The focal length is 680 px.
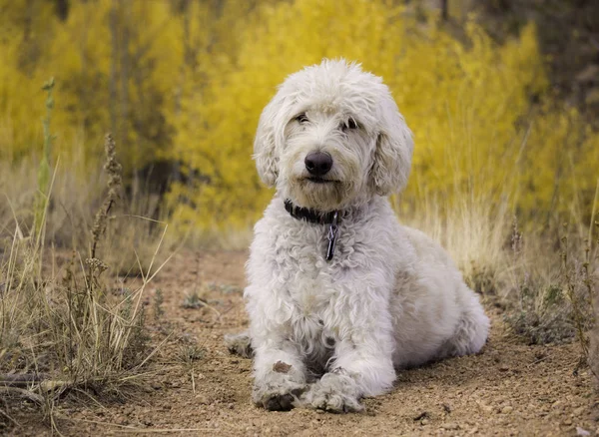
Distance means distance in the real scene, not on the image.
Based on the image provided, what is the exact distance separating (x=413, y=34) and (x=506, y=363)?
16.0 m

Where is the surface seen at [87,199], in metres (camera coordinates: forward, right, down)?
(8.61, -2.67, -0.24)

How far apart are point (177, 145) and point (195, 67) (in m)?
5.13

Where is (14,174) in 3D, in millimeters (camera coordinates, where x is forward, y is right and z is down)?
(10469, -4359, -679)

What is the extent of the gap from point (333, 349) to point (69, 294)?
1.56 m

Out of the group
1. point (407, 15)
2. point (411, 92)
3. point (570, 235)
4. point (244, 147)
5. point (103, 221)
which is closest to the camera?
point (103, 221)

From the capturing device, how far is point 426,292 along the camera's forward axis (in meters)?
4.47

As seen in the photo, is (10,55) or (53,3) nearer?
(10,55)

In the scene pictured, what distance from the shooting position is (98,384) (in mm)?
3705

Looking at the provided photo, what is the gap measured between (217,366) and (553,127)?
40.7ft

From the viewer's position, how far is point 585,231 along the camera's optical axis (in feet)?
24.5

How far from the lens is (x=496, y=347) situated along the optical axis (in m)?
5.21

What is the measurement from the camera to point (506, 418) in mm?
3473

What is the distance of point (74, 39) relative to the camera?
2475 cm

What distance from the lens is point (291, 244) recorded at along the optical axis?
407 cm

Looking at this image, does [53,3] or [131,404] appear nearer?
[131,404]

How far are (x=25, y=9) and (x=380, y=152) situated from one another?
2633 cm

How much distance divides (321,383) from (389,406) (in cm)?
41

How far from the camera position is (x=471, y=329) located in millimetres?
4926

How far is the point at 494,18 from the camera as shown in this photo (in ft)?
105

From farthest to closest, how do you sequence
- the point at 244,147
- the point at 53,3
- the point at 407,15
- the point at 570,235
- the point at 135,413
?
the point at 53,3, the point at 407,15, the point at 244,147, the point at 570,235, the point at 135,413

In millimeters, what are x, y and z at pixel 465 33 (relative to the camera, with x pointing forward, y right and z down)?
(25531, 6200, -6907)

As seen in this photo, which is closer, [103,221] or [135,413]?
[135,413]
